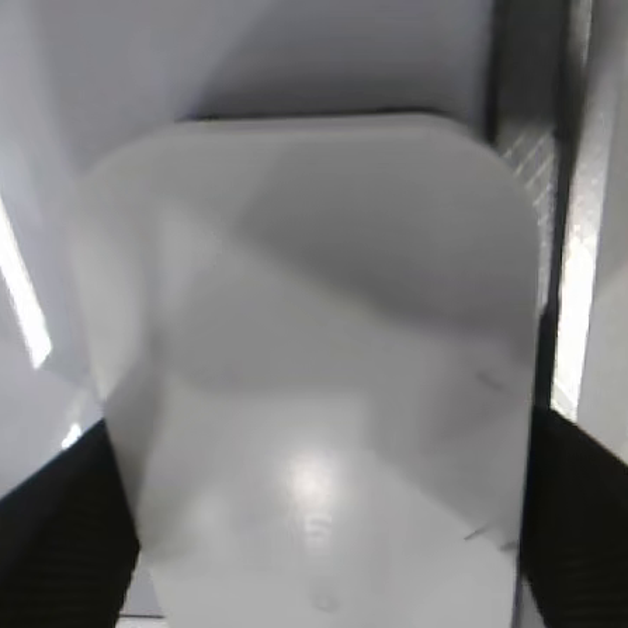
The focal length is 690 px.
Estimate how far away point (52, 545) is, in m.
0.083
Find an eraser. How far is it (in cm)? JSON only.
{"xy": [318, 395], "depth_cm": 9.8}
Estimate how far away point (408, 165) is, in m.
0.085
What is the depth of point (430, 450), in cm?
10.1
